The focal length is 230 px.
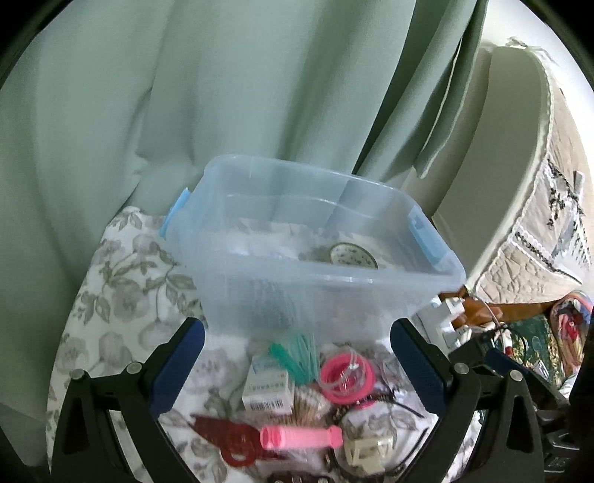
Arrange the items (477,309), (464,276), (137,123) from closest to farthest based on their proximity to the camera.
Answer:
(464,276), (137,123), (477,309)

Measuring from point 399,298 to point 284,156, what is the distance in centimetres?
28.7

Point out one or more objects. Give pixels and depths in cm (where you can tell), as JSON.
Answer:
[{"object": "dark red clip", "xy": [223, 433]}, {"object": "clear plastic bin", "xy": [394, 277]}, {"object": "small white box", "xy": [268, 390], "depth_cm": 18.7}, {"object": "pink comb", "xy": [301, 438], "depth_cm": 14.7}, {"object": "round floral tin", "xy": [352, 256], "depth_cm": 37.4}]

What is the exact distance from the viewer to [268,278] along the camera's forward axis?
0.521 feet

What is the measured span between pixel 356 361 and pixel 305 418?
0.295 ft

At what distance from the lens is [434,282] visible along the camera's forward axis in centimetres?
18.5

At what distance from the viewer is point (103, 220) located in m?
0.33

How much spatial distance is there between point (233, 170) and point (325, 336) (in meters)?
0.25

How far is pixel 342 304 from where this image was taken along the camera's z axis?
0.21 meters

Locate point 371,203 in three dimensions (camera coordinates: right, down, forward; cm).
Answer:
(12.3, -8.4, 34.8)

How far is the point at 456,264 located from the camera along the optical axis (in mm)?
218

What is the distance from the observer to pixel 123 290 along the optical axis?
272 millimetres

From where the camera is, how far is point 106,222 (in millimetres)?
336

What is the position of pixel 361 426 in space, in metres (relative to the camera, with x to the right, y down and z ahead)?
(0.080, 0.211, 0.215)

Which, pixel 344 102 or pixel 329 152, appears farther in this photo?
pixel 329 152

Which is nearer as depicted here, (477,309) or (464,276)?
(464,276)

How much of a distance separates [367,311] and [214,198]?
222 millimetres

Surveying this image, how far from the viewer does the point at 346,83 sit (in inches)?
9.23
